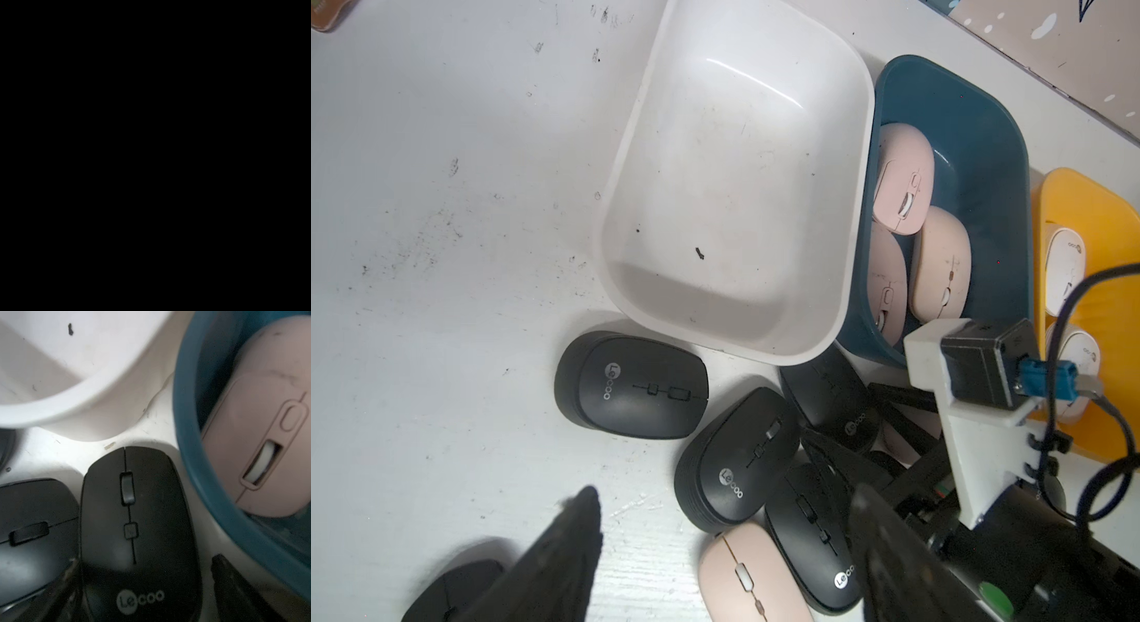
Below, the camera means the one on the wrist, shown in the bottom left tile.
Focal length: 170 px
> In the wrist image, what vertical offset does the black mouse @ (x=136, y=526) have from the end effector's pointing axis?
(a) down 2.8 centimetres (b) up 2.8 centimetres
b
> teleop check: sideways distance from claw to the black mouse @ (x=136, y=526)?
Left 0.6 centimetres.
